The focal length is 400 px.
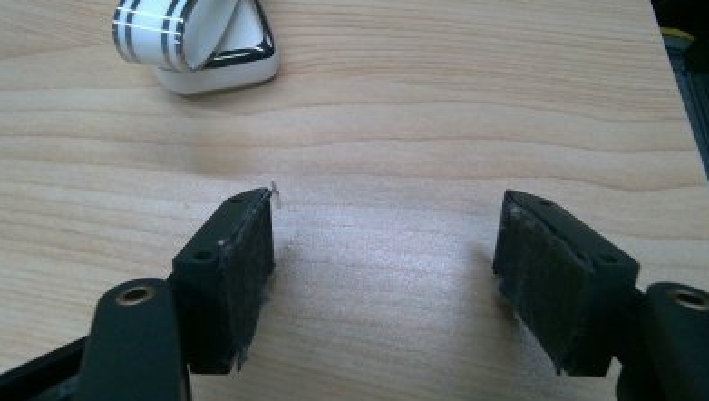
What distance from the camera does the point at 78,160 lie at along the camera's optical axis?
125 mm

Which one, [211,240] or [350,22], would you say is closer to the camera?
[211,240]

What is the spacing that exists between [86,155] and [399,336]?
112 mm

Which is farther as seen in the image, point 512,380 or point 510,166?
point 510,166

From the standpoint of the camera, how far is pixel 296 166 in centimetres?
12.4

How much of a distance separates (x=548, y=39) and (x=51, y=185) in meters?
0.183

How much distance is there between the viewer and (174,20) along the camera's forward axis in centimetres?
9.8

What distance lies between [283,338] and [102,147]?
87 millimetres

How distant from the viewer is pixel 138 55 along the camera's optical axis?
0.102 m

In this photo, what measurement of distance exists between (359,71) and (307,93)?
2.2 centimetres

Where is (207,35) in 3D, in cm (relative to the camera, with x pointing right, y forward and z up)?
(-4.3, 11.5, 4.8)

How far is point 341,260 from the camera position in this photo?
0.109 m

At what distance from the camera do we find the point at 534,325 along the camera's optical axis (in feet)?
0.256

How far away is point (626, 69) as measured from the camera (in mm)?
148

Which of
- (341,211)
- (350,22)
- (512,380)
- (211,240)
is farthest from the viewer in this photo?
(350,22)

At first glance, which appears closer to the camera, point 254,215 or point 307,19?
point 254,215

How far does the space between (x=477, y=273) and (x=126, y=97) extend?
0.429 ft

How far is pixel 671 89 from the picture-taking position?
0.143 meters

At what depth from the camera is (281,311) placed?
10.2 cm

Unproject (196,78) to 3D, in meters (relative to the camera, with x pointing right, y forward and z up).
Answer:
(-0.052, 0.129, 0.040)

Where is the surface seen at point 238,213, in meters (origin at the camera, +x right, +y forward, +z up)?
(-0.024, 0.080, -0.003)

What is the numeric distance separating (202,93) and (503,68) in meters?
0.110

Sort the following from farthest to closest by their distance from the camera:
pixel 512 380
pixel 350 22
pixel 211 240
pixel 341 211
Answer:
pixel 350 22 → pixel 341 211 → pixel 512 380 → pixel 211 240
